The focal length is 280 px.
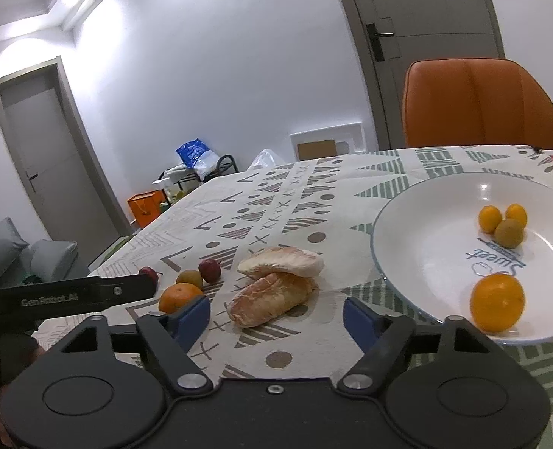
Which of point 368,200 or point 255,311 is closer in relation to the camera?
point 255,311

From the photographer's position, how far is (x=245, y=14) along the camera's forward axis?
4.605ft

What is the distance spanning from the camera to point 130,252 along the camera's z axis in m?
0.41

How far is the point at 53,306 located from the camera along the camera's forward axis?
12.0 cm

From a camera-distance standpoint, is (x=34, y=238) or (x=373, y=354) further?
(x=34, y=238)

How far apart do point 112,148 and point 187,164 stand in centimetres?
116.6

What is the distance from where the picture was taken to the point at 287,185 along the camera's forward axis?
0.45 m

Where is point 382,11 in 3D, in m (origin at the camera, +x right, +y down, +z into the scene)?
(0.583, -1.176, 1.145)

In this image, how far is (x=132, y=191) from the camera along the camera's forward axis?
2.59 metres

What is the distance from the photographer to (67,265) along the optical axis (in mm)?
1239

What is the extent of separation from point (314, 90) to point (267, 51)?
0.39 m

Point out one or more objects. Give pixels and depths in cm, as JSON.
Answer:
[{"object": "bread", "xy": [272, 295], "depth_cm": 22.2}]

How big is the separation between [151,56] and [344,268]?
2269 millimetres

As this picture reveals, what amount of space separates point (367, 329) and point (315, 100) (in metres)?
1.70

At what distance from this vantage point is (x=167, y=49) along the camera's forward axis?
5.529 feet

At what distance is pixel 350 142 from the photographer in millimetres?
1625

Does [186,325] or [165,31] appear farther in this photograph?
[165,31]

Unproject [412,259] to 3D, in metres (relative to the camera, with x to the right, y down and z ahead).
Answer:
(0.108, 0.027, 0.206)
